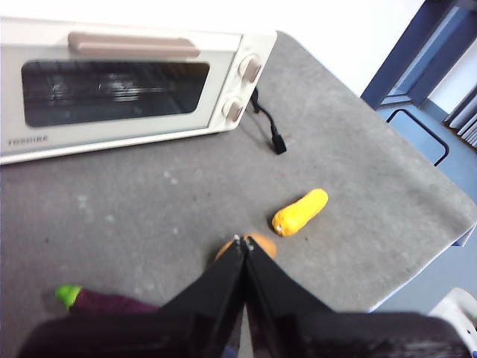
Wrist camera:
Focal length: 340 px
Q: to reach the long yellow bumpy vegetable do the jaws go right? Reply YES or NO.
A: YES
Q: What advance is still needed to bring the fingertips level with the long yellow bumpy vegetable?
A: Approximately 34.1 cm
